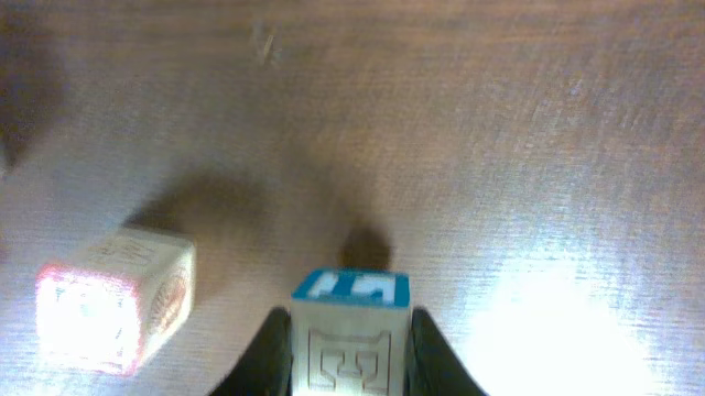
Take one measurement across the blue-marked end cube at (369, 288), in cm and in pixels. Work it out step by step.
Physical size ≈ 2.9 cm
Edges: (302, 283), (408, 292)
Size in pixels = √((408 − 302)² + (292 − 283)²) = 106 px
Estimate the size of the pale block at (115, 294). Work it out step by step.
Physical size ≈ 4.5 cm
Edges: (115, 233), (115, 373)
Size in pixels = 373 − 233 = 140 px
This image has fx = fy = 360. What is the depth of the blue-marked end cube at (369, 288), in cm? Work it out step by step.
Distance = focal length × physical size / size in pixels = 360 × 2.9 / 106 = 9.8 cm
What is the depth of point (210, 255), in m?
0.125
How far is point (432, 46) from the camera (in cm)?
10.4
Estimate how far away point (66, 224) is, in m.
0.127
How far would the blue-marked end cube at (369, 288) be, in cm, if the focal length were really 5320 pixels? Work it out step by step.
Distance = focal length × physical size / size in pixels = 5320 × 2.9 / 106 = 145.5 cm
